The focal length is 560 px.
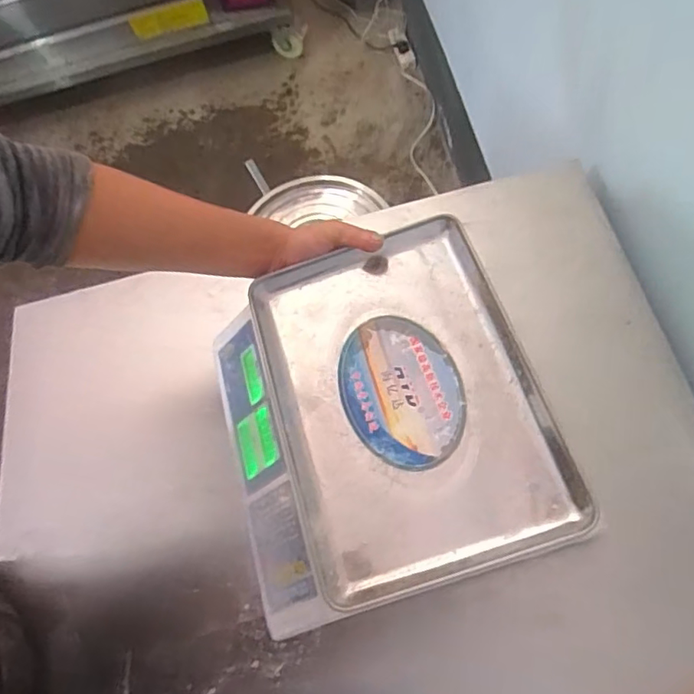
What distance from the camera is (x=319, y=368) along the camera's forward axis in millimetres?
561

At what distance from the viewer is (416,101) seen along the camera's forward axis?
2.015 metres

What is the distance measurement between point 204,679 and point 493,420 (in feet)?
1.266

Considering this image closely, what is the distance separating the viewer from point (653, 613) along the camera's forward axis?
1.714ft

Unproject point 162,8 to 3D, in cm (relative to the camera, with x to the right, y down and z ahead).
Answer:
(-65.6, -120.1, 199.2)

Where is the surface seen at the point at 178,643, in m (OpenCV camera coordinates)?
(-0.175, 0.308, 0.584)

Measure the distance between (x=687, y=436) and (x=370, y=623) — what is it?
376 mm

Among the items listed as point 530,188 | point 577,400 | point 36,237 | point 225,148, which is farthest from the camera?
point 225,148

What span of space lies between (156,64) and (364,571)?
224.8cm

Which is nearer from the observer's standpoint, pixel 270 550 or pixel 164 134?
pixel 270 550

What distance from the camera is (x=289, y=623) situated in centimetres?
51.6

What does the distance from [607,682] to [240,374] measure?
1.526ft

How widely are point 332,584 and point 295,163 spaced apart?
167.9 cm

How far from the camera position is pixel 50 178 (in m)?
0.459

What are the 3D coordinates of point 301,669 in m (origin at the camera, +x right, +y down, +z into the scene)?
(-0.045, 0.316, 0.550)

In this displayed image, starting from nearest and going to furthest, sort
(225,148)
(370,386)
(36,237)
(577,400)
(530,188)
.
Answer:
(36,237)
(370,386)
(577,400)
(530,188)
(225,148)

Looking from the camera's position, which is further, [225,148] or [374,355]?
[225,148]

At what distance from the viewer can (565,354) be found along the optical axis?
64.9cm

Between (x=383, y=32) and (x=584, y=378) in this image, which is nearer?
(x=584, y=378)

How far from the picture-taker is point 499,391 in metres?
0.518

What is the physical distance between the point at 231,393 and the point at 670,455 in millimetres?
472

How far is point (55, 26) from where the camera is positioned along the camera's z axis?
2.017 meters

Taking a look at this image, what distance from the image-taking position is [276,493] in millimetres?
555
